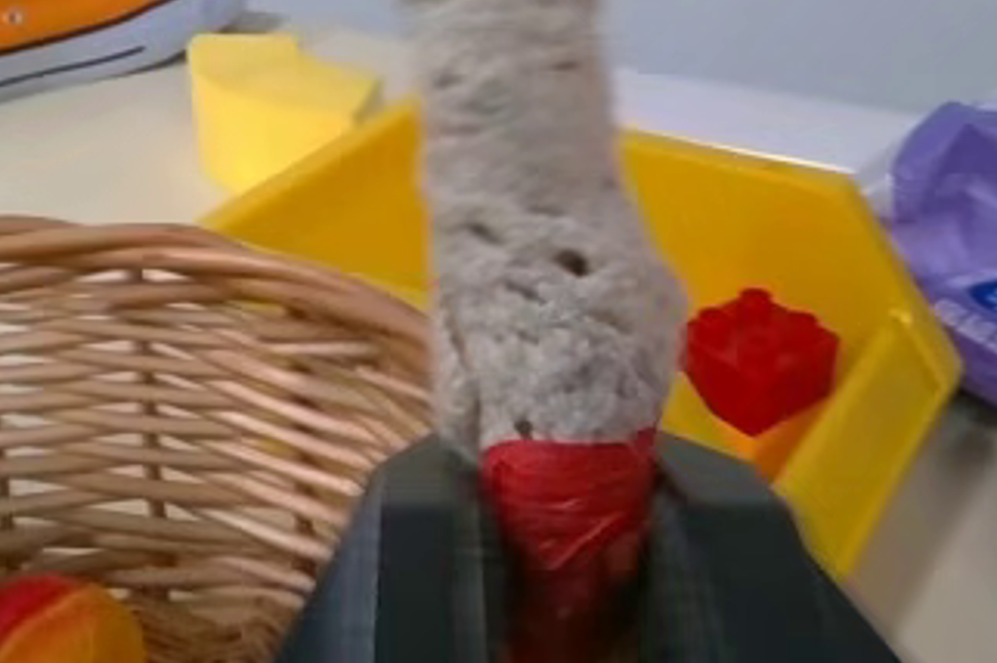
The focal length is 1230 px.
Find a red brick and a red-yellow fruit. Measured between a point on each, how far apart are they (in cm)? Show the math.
Red brick: at (760, 354), depth ≈ 32.4 cm
Red-yellow fruit: at (54, 645), depth ≈ 20.5 cm
Gap across the image ≈ 16.1 cm
Depth gap = 32.4 − 20.5 = 11.9 cm
Straight-line distance = √(gap across the image² + depth gap²) = √(16.1² + 11.9²) = 20.0 cm
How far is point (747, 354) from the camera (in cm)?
32.4
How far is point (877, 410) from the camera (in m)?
0.32
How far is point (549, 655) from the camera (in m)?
0.09
